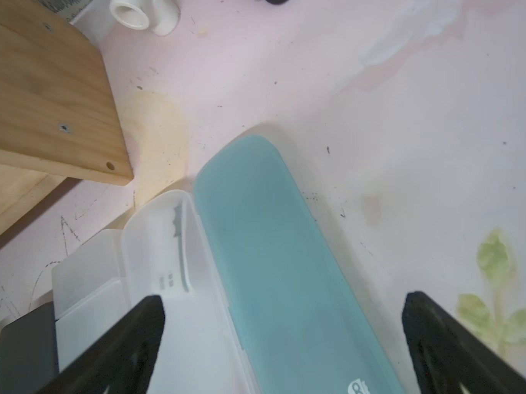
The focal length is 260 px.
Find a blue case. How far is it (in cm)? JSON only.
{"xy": [308, 340], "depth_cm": 15.3}
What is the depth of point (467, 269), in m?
0.145
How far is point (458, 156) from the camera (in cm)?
16.0
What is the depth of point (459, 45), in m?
0.175
